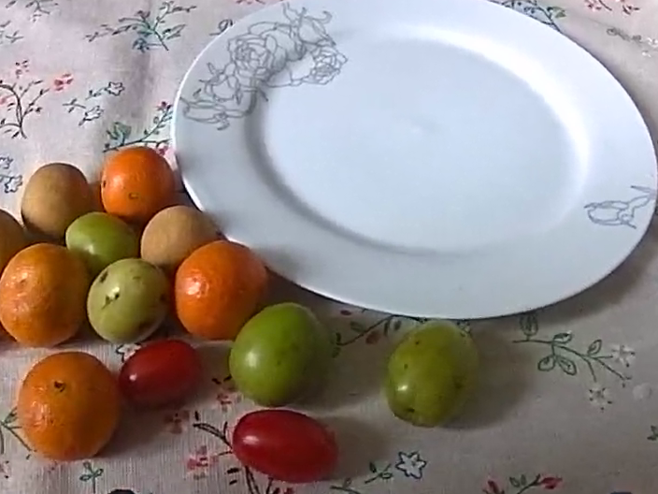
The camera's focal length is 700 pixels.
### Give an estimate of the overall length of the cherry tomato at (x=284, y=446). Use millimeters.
31 millimetres

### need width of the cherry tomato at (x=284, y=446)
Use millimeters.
21 millimetres

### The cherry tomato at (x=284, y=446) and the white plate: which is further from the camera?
the white plate

